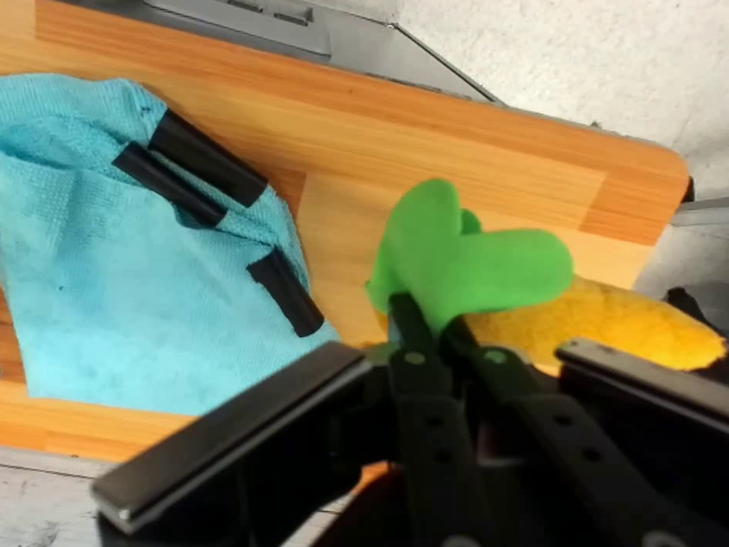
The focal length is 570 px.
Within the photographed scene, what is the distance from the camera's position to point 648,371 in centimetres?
11.6

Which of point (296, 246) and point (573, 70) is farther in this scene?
point (573, 70)

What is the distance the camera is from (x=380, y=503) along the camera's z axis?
0.289 ft

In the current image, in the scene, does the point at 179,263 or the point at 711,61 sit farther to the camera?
the point at 711,61

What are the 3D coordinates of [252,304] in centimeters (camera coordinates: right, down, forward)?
(-5.3, 1.5, 26.7)

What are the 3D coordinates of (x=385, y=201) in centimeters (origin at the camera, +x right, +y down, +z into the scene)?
(0.9, -3.2, 25.1)

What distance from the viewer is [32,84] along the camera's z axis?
8.48 inches

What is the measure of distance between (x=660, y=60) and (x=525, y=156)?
2.147ft

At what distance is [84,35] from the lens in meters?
0.211

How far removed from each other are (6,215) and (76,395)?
0.106m

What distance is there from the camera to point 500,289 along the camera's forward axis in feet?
0.490

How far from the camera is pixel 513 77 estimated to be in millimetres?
762

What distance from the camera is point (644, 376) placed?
113 millimetres

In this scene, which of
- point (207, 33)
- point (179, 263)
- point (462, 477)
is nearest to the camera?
point (462, 477)

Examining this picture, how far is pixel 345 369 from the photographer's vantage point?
0.116 meters

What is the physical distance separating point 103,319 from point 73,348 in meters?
0.024

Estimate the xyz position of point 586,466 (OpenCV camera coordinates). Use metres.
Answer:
(0.032, 0.028, 0.085)

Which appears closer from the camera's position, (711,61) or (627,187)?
(627,187)

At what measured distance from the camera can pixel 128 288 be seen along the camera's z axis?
26.0 centimetres

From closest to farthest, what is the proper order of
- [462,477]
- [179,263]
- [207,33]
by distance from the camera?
[462,477]
[207,33]
[179,263]

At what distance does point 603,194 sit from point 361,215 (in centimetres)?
10.5

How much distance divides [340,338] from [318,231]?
60mm

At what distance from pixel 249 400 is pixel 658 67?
32.89 inches
